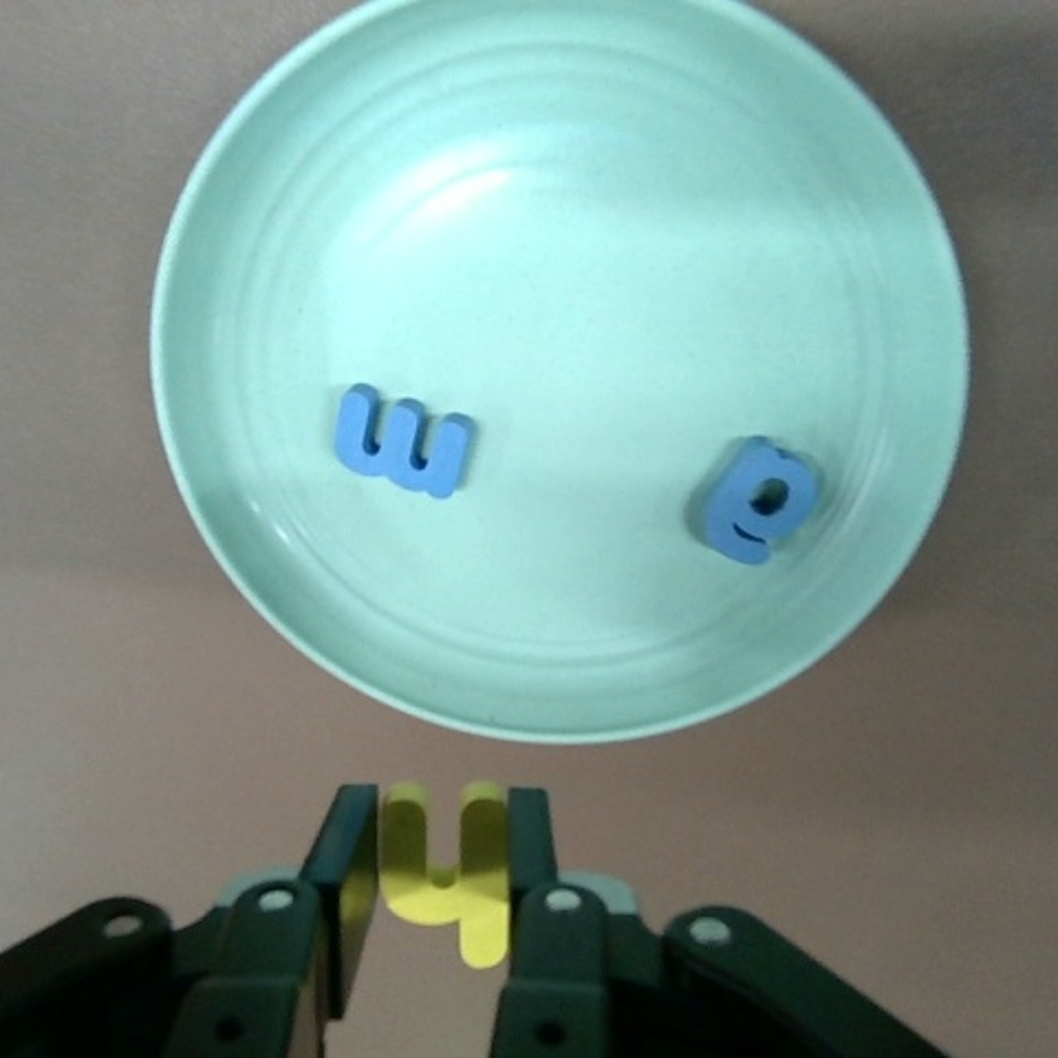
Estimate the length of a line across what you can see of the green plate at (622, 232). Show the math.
Actual size ≈ 19.5 cm
Edges: (155, 371), (966, 371)
Size in the image = 966 − 155 = 811 px
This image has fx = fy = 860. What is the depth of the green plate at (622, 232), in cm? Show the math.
Depth = focal length × actual size / size in the image = 860 × 19.5 / 811 = 20.7 cm
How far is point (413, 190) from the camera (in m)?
0.208
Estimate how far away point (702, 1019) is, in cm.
10.4
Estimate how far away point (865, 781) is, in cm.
28.3
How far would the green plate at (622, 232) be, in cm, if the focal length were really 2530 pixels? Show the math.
Depth = focal length × actual size / size in the image = 2530 × 19.5 / 811 = 60.8 cm
